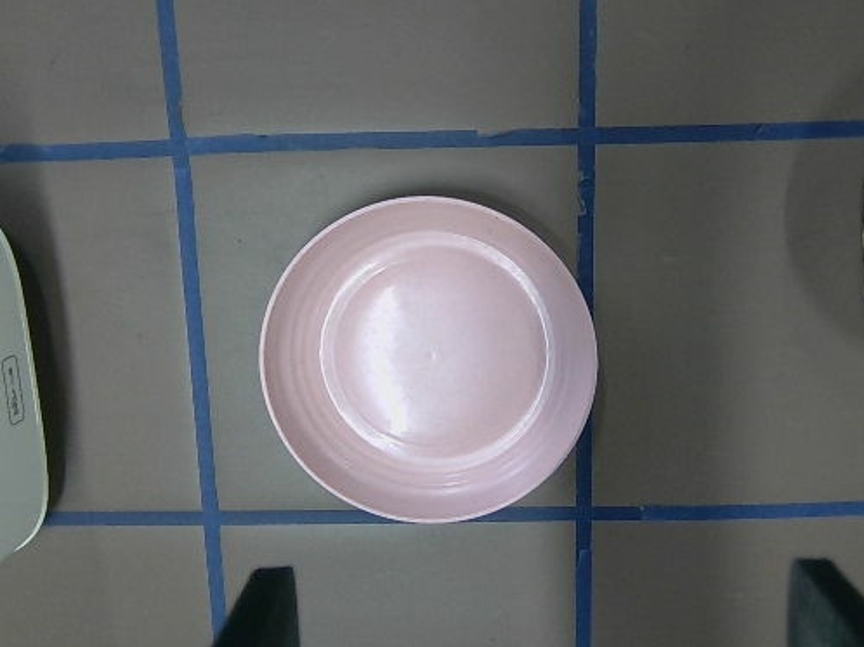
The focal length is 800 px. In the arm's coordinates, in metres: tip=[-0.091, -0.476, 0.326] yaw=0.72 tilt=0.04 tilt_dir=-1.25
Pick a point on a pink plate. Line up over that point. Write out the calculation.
Pink plate: at (429, 351)
Spot straight below the gripper: (506, 305)
Error right in the picture: about -0.049 m
Error up in the picture: about -0.029 m
Picture right, in the arm's axes = (cos(yaw), sin(yaw)) = (cos(0.72), sin(0.72)) = (0.752, 0.659)
Picture up, in the arm's axes = (-sin(yaw), cos(yaw)) = (-0.659, 0.752)
Move = error right * picture right + error up * picture up = -0.049 * (0.752, 0.659) + (-0.029) * (-0.659, 0.752) = (-0.018, -0.054) m
Goal = tip + move = (-0.091, -0.476) + (-0.018, -0.054) = (-0.109, -0.530) m
Distance to move = sqrt((-0.018)^2 + (-0.054)^2) = 0.057 m
Lined up before moving (within 0.02 m)? 0.057 >= 0.02, so no
